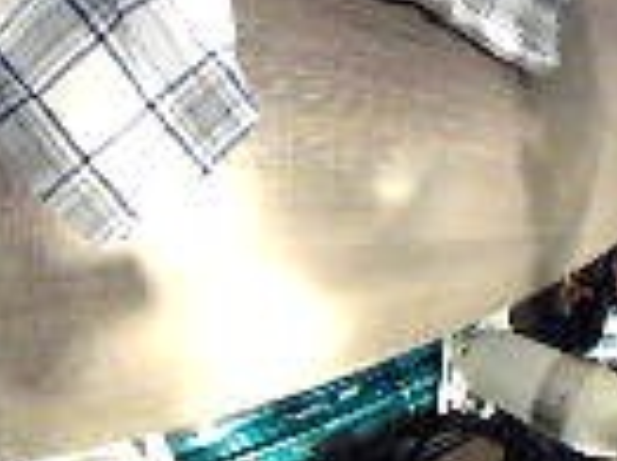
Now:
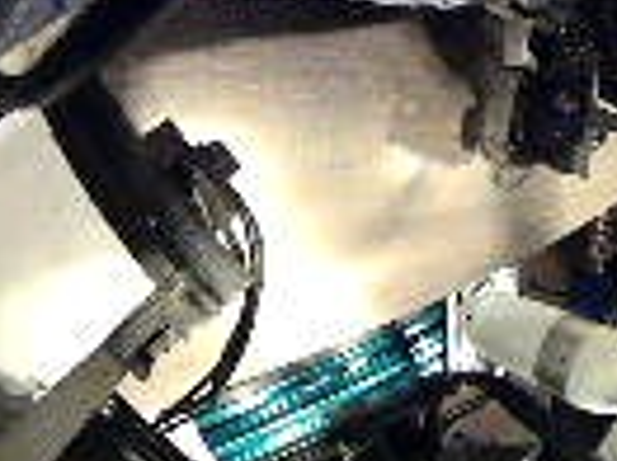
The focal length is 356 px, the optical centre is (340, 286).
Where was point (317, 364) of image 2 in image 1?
[309, 395]
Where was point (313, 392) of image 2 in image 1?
[299, 423]
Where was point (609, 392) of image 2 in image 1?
[610, 435]
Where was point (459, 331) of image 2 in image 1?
[451, 366]
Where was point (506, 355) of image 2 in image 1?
[500, 392]
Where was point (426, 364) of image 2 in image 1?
[414, 398]
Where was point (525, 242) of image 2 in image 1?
[532, 281]
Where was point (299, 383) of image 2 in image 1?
[286, 413]
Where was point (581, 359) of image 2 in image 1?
[581, 401]
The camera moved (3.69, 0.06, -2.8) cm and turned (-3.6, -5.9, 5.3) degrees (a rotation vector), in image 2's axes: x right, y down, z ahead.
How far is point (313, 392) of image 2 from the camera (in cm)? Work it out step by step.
In image 1: (299, 423)
Lens distortion: small
With the camera's turn undone = (299, 423) rotated by (3.6, 5.9, -5.3) degrees = (348, 399)
Disparity in x = 348 - 313 = 35 px
Pixels from centre = 348 - 340 = 8 px
Depth = (focal length · move right - pixels from centre · move ahead) / disparity = (356 · 3.69 - 8 · (-2.8)) / 35 = (1313.64 - (-22.4)) / 35 = 1336.04 / 35 = 38.2 cm
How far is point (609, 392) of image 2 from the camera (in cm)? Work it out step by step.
In image 1: (610, 435)
Lens distortion: too large to triangulate
Depth by eye ≈ 28.7 cm
